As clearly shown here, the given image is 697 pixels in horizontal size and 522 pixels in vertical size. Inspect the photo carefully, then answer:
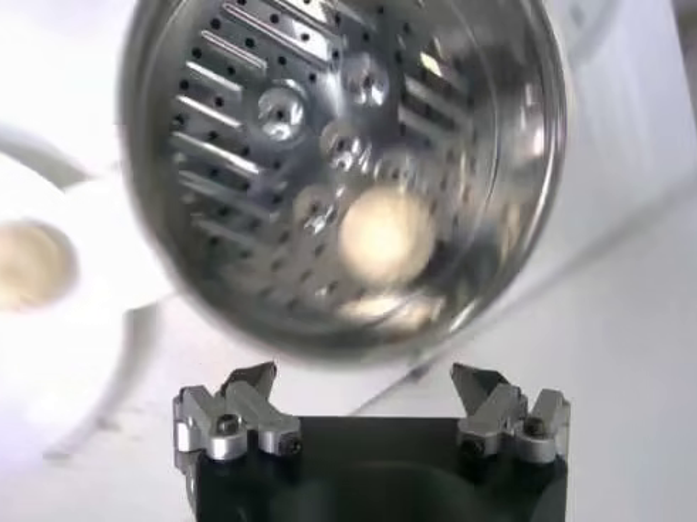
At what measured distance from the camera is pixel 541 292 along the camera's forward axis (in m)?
0.62

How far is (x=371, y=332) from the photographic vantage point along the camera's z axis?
1.090 ft

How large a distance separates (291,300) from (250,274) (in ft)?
0.12

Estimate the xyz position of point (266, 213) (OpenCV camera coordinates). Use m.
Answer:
(-0.061, -0.035, 0.345)

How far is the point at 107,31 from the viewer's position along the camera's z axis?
41.5cm

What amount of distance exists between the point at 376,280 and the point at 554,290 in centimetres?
36.8

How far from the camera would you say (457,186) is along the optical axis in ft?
1.28

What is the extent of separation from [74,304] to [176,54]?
10.33 inches

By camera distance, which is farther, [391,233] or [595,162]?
[595,162]

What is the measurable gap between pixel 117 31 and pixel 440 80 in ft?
0.97

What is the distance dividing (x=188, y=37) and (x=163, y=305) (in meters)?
0.27

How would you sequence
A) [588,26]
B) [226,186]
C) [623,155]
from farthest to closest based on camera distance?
1. [623,155]
2. [588,26]
3. [226,186]

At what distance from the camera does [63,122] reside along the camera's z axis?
41.6 cm

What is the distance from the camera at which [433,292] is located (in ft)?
1.13

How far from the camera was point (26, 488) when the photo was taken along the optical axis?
45.7 centimetres

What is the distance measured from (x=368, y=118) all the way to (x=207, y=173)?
12.8 centimetres

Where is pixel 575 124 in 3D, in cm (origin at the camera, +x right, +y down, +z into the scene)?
(29.3, -17.7, 60.1)

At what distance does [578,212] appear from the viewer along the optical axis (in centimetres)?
63.0

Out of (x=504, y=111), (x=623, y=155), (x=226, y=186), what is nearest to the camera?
(x=226, y=186)

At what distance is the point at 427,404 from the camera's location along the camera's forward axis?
0.58 meters

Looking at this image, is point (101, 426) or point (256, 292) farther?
point (101, 426)

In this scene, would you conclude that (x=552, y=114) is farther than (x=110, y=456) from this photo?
No

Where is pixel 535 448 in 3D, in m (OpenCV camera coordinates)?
(0.057, 0.057, 0.142)
